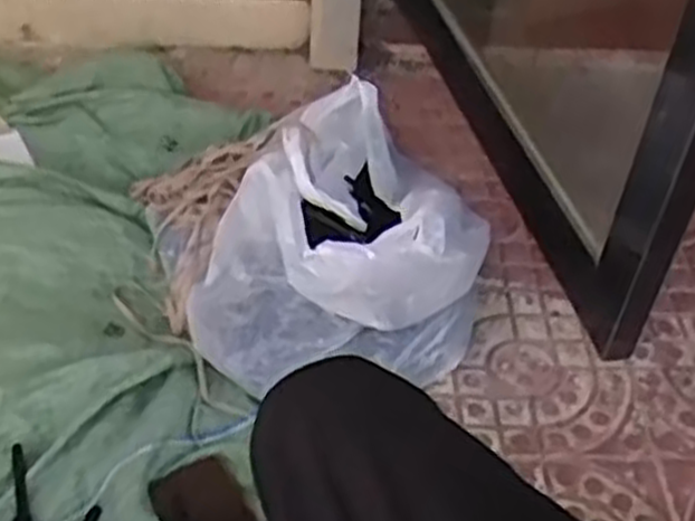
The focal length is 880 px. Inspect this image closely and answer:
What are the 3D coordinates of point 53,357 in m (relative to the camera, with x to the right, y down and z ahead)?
(-0.325, 0.107, 0.972)

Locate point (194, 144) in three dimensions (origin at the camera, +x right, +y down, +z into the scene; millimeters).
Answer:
(-216, -164, 1248)

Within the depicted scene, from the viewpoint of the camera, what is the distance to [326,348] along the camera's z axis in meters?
0.943

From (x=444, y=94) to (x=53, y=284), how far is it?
0.669 meters

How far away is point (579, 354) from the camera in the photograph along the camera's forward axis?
1.083 meters

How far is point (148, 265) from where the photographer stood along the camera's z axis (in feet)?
3.614

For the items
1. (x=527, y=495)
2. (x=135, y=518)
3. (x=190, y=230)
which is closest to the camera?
(x=527, y=495)

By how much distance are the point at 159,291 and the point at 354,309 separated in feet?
0.994

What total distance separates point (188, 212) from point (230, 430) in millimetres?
281

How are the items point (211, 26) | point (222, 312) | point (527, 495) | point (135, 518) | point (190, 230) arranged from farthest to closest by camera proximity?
point (211, 26) > point (190, 230) > point (222, 312) > point (135, 518) > point (527, 495)

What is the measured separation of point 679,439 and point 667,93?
1.356 feet

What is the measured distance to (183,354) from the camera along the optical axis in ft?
3.216

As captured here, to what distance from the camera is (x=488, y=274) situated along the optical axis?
1.176 metres

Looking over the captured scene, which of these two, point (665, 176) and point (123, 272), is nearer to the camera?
point (665, 176)

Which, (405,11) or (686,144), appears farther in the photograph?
(405,11)

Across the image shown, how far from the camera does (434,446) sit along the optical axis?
1.579ft

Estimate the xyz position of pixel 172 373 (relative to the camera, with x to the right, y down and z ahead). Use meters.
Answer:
(-0.193, 0.125, 0.972)

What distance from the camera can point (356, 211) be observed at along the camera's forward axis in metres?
1.027

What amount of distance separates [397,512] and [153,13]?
1.170 metres

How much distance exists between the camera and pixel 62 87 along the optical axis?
1278 millimetres

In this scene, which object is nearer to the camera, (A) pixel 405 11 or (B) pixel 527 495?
(B) pixel 527 495

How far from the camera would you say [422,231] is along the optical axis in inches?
34.41

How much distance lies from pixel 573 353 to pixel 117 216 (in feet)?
1.971
